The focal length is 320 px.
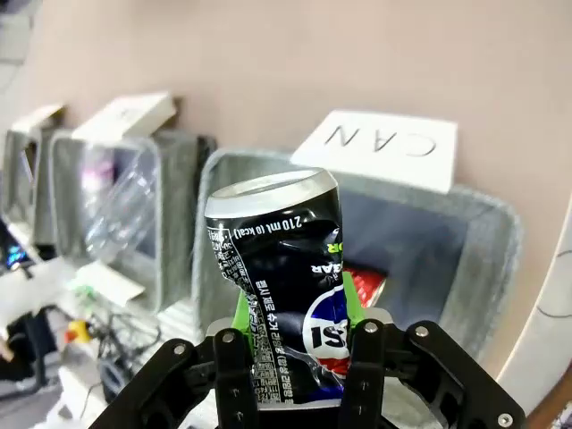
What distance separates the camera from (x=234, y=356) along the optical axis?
9.8cm

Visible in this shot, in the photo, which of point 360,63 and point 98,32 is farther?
point 98,32

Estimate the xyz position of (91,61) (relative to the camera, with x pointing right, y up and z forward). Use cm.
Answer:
(-37.6, 30.7, 49.7)

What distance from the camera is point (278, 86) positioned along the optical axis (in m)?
0.360

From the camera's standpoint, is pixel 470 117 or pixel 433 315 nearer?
pixel 470 117

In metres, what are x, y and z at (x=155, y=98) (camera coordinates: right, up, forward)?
(-0.176, 0.163, 0.392)

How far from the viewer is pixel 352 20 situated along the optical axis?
311mm

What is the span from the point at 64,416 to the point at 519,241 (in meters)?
1.293

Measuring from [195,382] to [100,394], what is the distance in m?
1.026

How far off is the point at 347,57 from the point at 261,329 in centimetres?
31.0

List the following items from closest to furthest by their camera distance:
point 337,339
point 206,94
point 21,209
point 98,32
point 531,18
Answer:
point 337,339, point 531,18, point 206,94, point 98,32, point 21,209

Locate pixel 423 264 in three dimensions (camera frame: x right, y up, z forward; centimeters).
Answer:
(14.5, -4.7, 32.2)

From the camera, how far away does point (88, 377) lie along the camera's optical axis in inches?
33.84

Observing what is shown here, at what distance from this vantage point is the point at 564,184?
9.80 inches

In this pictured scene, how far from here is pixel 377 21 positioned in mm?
300

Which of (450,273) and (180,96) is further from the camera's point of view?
(180,96)

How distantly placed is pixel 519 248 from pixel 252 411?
22.0 centimetres

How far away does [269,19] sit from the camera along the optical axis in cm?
34.8

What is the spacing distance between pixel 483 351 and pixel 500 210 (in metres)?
0.116

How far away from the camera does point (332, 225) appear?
10.9cm

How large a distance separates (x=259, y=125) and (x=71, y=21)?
22.81 inches

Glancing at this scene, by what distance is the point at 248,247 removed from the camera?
109mm

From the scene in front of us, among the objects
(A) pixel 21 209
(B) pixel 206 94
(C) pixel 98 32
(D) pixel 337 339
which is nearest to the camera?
(D) pixel 337 339
